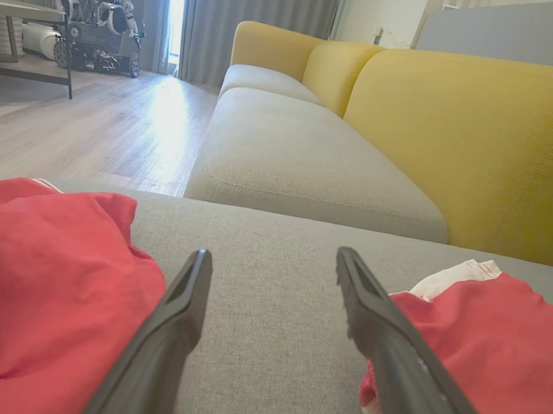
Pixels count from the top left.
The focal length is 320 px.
Comparing the grey seat near (298, 159) and the point at (302, 31), the smaller distance from the camera belongs to the grey seat near (298, 159).
Between the point at (49, 150) and the point at (387, 4), the one more in the foreground is the point at (49, 150).
The point at (35, 303) sits 16 cm from the camera.
For the point at (150, 48) versus the point at (286, 78), closer to the camera is the point at (286, 78).
Taking depth into account, the point at (79, 339) and the grey seat near (298, 159) are 59 cm apart.
From where the picture was taken, the point at (79, 339) is about 15 cm away.
